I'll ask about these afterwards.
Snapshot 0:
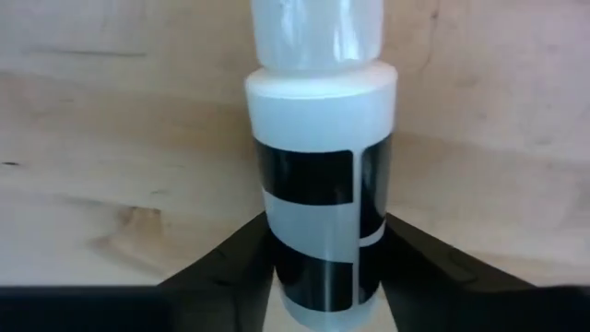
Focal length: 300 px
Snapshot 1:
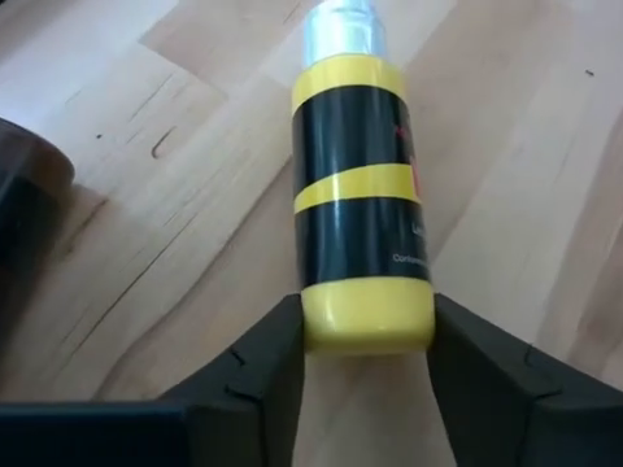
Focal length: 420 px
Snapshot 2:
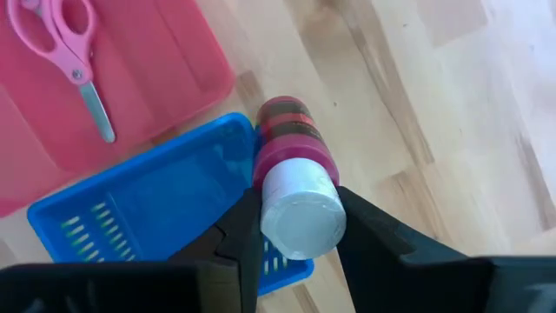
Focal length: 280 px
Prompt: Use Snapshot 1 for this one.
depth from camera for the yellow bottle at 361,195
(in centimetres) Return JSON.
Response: {"value_cm": 9.6}

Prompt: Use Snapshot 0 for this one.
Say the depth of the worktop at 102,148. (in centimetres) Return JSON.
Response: {"value_cm": 10.2}

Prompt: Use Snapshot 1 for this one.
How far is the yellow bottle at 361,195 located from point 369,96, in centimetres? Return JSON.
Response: {"value_cm": 2.8}

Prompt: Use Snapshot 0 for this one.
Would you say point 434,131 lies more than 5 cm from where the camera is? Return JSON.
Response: {"value": true}

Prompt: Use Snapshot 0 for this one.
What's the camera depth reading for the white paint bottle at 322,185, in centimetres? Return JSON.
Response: {"value_cm": 6.4}

